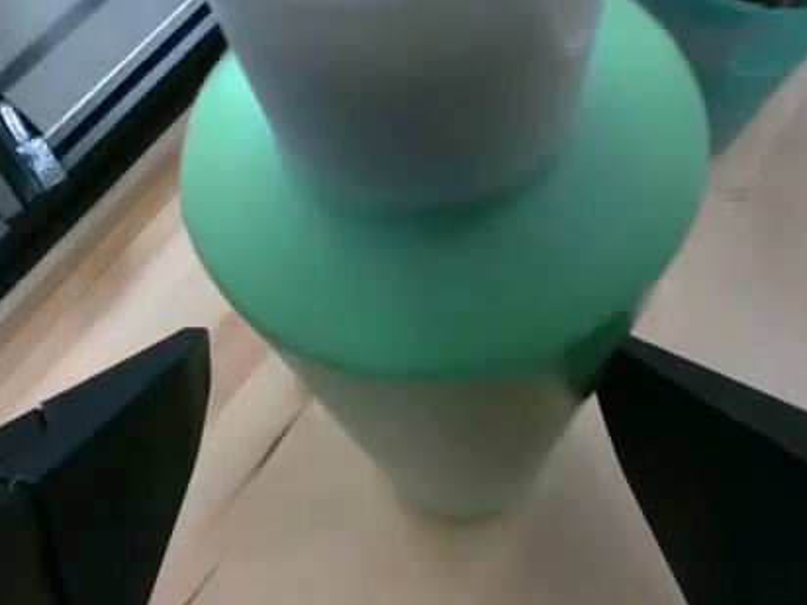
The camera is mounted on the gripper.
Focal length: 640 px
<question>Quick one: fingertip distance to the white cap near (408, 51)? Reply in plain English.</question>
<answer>The Euclidean distance from the gripper fingertips to the white cap near (408, 51) is 7.4 cm.</answer>
